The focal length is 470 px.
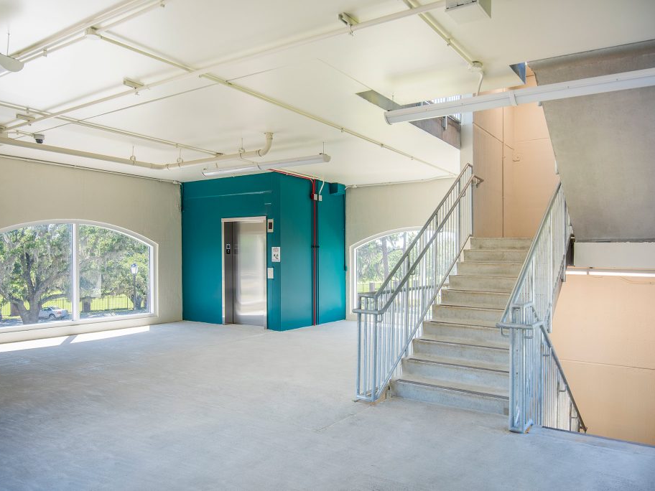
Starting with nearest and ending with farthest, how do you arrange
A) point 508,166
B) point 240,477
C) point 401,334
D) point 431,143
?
1. point 240,477
2. point 401,334
3. point 431,143
4. point 508,166

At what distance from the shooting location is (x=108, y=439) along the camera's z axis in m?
3.79

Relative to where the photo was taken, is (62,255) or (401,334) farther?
(62,255)

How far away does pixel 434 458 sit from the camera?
10.9ft

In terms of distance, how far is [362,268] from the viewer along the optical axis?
11052mm

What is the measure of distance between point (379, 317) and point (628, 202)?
2919 mm

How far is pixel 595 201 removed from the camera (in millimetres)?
5030

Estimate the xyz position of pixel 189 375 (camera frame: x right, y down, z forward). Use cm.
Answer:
(-170, 160, 581)

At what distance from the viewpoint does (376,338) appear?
4549mm

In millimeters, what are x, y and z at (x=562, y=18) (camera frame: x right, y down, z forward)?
(1690, -1634, 3344)

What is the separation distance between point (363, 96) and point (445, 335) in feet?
9.17

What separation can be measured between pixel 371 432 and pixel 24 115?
5236 millimetres

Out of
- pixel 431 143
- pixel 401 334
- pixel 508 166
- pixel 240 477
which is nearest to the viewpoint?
pixel 240 477

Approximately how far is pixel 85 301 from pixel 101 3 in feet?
23.3

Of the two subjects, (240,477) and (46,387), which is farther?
(46,387)

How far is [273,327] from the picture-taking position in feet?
30.3

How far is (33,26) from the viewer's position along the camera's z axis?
3.44m

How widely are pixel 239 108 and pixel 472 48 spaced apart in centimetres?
264

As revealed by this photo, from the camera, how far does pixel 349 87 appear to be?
4.70 m

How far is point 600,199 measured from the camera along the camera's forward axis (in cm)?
498

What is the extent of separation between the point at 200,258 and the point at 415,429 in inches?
293

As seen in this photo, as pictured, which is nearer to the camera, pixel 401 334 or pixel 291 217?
pixel 401 334

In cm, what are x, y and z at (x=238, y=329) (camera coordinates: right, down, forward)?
(-176, 166, 925)
